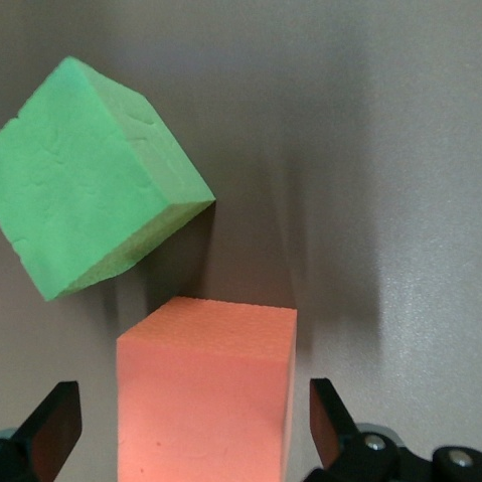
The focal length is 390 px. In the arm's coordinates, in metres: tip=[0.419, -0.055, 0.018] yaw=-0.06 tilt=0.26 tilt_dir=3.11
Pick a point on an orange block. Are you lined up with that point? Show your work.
Orange block: at (204, 392)
Spot straight below the gripper: (196, 384)
Offset right in the image ≈ 0.014 m
Offset up in the image ≈ 0.016 m, ignoring height (the point only appears below the landing spot because of the viewpoint)
Image right, in the arm's axes = (cos(yaw), sin(yaw)) = (cos(-0.06), sin(-0.06)) = (0.998, -0.060)
Image up, in the arm's axes = (-sin(yaw), cos(yaw)) = (0.060, 0.998)
Move = offset right * image right + offset up * image up = 0.014 * (0.998, -0.060) + 0.016 * (0.060, 0.998) = (0.015, 0.015) m
Target = tip + move = (0.419, -0.055) + (0.015, 0.015) = (0.434, -0.040) m
Distance to move = sqrt(0.015^2 + 0.015^2) = 0.021 m
Lined up (within 0.02 m)? 0.021 >= 0.02, so no
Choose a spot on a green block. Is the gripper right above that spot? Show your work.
Green block: at (90, 177)
Spot straight below the gripper: (196, 384)
Offset right in the image ≈ -0.022 m
Offset up in the image ≈ 0.086 m
Image right, in the arm's axes = (cos(yaw), sin(yaw)) = (cos(-0.06), sin(-0.06)) = (0.998, -0.060)
Image up, in the arm's axes = (-sin(yaw), cos(yaw)) = (0.060, 0.998)
Move = offset right * image right + offset up * image up = -0.022 * (0.998, -0.060) + 0.086 * (0.060, 0.998) = (-0.017, 0.087) m
Target = tip + move = (0.419, -0.055) + (-0.017, 0.087) = (0.402, 0.032) m
Distance to move = sqrt((-0.017)^2 + 0.087^2) = 0.089 m
Lined up (within 0.02 m)? 0.089 >= 0.02, so no
